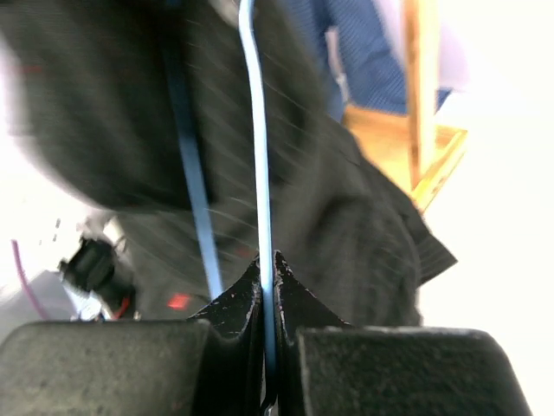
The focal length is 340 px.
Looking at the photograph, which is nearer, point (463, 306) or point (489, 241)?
point (463, 306)

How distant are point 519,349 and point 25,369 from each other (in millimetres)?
495

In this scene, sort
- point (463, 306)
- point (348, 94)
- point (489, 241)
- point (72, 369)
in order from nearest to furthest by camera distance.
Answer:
point (72, 369) → point (463, 306) → point (489, 241) → point (348, 94)

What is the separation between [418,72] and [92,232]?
536mm

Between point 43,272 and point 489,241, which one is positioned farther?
point 43,272

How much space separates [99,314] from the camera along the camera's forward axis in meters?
0.64

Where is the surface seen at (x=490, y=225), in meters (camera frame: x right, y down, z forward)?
(0.319, 0.022, 0.502)

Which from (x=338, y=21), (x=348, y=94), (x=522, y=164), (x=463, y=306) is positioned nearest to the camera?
(x=463, y=306)

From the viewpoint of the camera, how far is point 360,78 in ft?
2.35

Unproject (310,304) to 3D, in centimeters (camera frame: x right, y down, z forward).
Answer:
(0.9, 2.5, 8.9)

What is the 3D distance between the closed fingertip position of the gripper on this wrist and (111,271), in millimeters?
514

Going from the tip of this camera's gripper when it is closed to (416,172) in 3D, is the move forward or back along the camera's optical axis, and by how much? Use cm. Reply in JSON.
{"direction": "forward", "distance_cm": 37.4}

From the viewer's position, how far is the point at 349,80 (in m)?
0.71

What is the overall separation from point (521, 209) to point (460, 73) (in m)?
0.36

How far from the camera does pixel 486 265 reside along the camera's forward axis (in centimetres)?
46.5

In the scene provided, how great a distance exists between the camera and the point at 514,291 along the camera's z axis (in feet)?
1.42

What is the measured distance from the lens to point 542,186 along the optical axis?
1.694ft

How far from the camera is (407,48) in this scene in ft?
1.27

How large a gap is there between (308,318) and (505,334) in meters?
0.44

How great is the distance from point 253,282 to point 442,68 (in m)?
0.80

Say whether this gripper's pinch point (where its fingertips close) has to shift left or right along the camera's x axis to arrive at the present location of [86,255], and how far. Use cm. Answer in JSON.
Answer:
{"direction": "left", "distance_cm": 29.7}

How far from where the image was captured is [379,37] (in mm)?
714

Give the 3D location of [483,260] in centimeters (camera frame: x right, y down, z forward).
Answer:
(29.0, 6.9, 47.2)

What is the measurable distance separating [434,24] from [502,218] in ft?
0.99

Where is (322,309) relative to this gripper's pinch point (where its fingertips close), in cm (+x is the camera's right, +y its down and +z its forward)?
(1.5, 0.5, -6.3)

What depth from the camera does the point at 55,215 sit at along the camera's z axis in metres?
0.51

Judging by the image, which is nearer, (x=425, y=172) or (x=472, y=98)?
(x=425, y=172)
